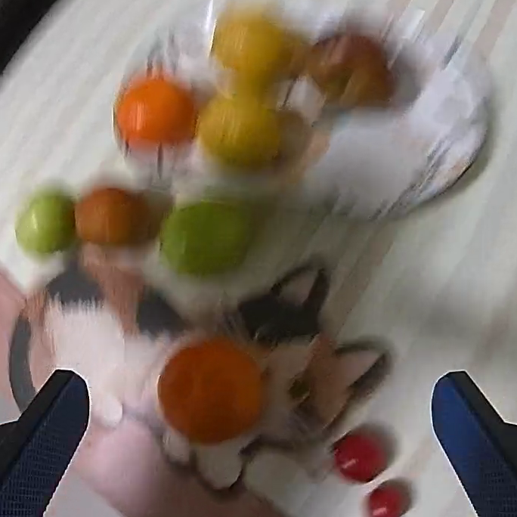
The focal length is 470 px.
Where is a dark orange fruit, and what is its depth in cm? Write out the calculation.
Position in the image: (111, 216)
Edge pixels: (117, 187), (117, 249)
Size in pixels = 249 - 187 = 62 px
True size ≈ 4.4 cm
Depth = focal length * true size / size in pixels = 470 * 4.4 / 62 = 33.4 cm
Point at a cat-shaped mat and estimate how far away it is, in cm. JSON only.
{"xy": [285, 332], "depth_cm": 30.3}
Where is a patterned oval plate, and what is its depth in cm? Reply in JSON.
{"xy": [451, 128], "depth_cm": 29.0}
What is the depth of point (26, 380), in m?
0.35
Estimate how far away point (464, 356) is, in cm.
26.6
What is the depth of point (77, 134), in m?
0.41
